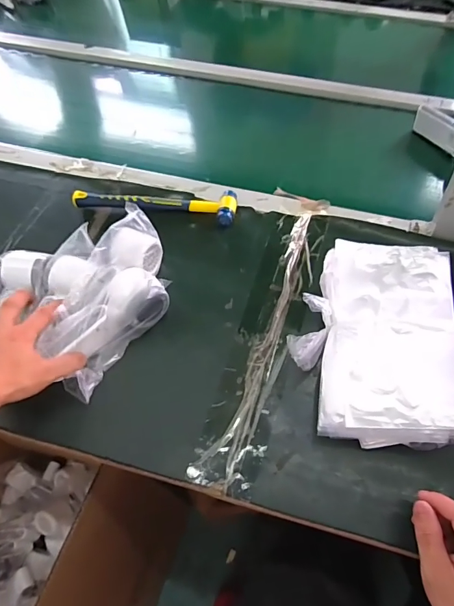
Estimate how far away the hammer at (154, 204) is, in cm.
59.5
